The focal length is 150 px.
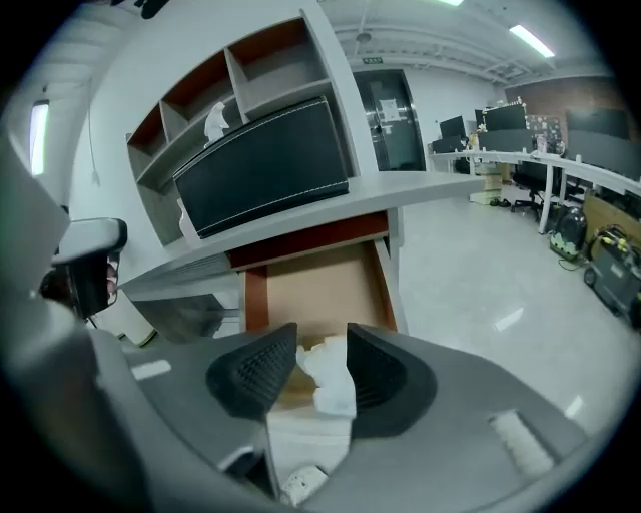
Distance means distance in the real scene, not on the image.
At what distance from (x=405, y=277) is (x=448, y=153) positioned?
2.331m

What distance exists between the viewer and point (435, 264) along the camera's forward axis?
3.907ft

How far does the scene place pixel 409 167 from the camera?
2.668 m

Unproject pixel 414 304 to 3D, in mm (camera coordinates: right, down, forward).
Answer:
(690, 388, 994)

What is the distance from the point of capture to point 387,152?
8.560 ft

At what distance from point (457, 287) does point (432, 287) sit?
209mm

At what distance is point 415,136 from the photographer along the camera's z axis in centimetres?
233.9

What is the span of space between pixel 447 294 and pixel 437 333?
335 millimetres

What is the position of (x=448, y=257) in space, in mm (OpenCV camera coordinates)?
(1200, 49, 1192)

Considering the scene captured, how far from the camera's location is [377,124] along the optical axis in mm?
2365

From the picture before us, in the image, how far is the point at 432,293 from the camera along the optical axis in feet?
3.285

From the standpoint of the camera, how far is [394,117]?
87.98 inches

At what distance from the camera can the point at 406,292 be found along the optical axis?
109.6cm

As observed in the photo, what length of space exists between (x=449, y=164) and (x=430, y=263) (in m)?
2.731

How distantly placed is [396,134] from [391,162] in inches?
23.19

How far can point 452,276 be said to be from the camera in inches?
40.61

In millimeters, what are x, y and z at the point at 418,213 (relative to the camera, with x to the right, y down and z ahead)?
(1380, -540, 1920)

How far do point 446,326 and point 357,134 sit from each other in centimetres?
118.5
